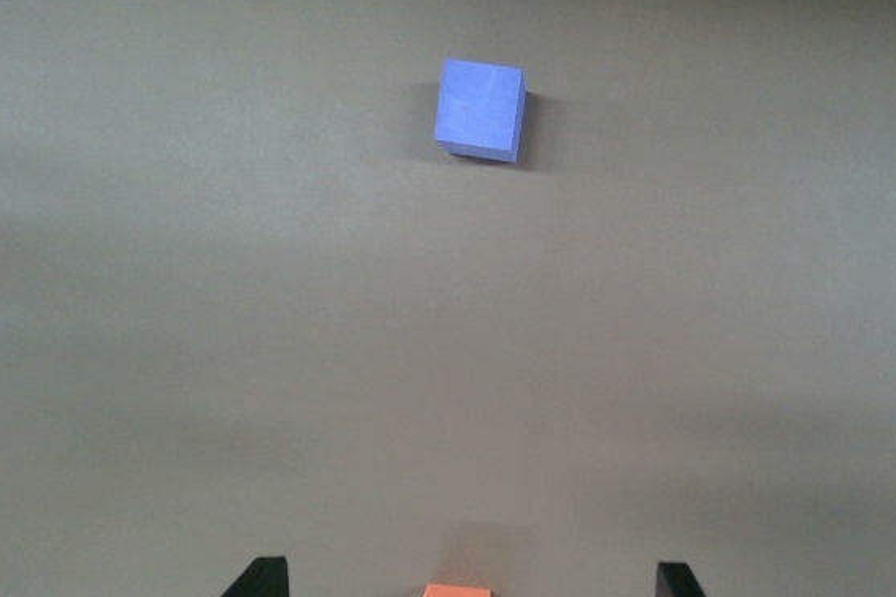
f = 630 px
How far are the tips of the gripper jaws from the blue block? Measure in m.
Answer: ~0.39 m
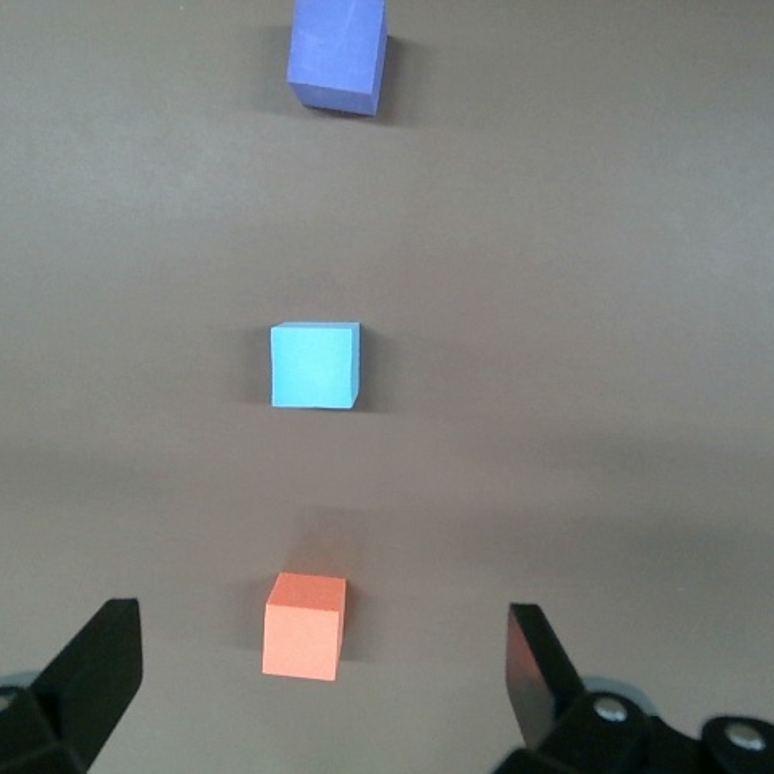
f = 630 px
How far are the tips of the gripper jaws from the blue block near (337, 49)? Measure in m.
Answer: ~0.39 m
